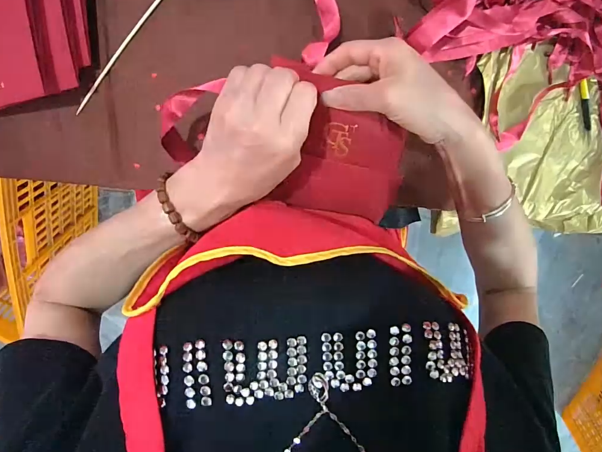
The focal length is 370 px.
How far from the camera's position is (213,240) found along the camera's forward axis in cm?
21.1

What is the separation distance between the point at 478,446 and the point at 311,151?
10.21 inches

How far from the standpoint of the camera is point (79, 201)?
0.794m

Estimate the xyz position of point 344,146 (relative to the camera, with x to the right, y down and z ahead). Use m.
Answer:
(0.038, -0.068, 0.311)

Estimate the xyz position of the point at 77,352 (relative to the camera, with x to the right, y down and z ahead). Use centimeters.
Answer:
(-16.2, 9.7, 22.7)

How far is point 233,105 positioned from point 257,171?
48 millimetres

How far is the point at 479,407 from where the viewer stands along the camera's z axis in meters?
0.173

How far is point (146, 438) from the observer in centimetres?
14.0

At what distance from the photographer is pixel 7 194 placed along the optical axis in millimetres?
479

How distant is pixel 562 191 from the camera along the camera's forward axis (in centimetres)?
38.6

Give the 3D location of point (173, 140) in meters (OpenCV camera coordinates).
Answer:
(-0.109, -0.074, 0.299)

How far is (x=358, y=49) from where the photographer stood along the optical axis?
25.3 centimetres

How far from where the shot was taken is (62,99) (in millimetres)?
295

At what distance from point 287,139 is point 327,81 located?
0.259 feet

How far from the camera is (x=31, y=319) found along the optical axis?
245 millimetres
